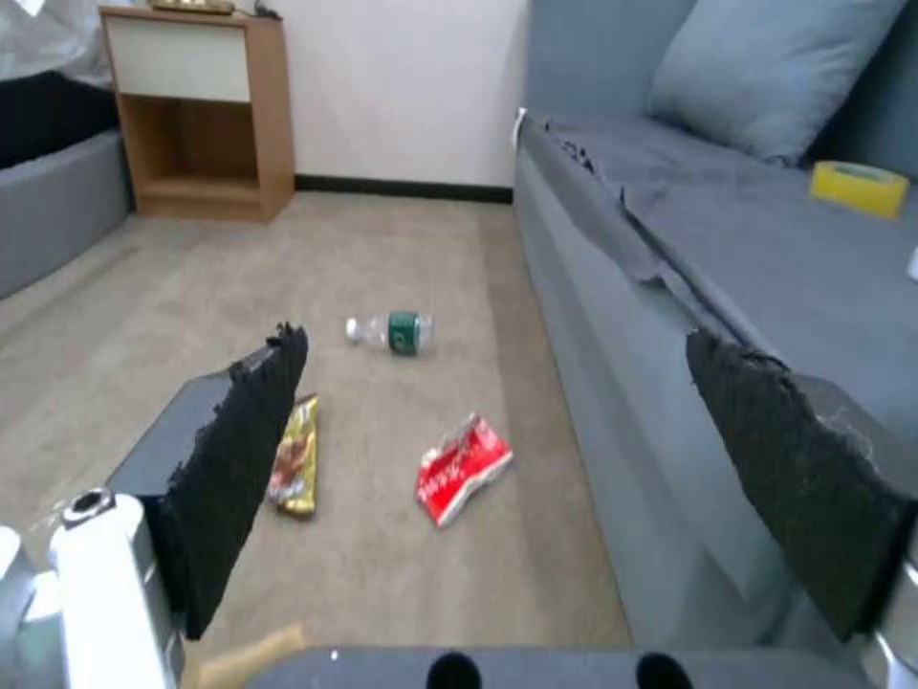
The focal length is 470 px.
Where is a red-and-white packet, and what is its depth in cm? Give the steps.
Pixel: (473, 455)
Endpoints: (422, 502), (495, 432)
Size in pixels = √((495 − 422)² + (502 − 432)²) = 101 px
Actual size ≈ 15.8 cm
Depth = focal length × actual size / size in pixels = 470 × 15.8 / 101 = 73.5 cm
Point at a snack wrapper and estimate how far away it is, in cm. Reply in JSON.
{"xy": [292, 486], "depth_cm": 66.6}
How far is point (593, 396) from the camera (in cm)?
66.6
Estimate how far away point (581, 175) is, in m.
0.789
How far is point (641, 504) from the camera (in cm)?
51.6
